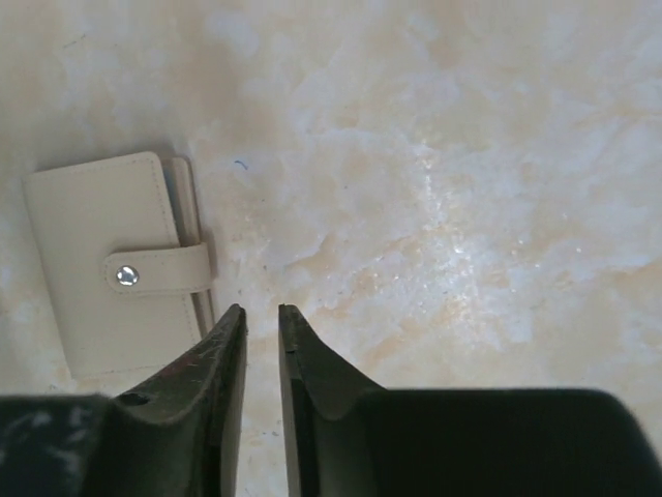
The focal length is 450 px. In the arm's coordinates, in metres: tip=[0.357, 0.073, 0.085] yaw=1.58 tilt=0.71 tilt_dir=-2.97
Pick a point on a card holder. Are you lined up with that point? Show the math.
Card holder: pixel (112, 207)
Going straight down, the gripper lands at: (285, 270)
Offset right in the image ≈ -0.078 m
Offset up in the image ≈ 0.031 m
Image right, in the arm's axes = (cos(yaw), sin(yaw)) = (cos(1.58), sin(1.58)) = (-0.009, 1.000)
Image up, in the arm's axes = (-sin(yaw), cos(yaw)) = (-1.000, -0.009)
Move = offset right · image right + offset up · image up = -0.078 · (-0.009, 1.000) + 0.031 · (-1.000, -0.009) = (-0.030, -0.078) m
Goal = tip + move = (0.357, 0.073) + (-0.030, -0.078) = (0.327, -0.005) m
Distance to move = √((-0.030)² + (-0.078)²) = 0.084 m
Lined up (within 0.02 m)? 0.084 ≥ 0.02, so no
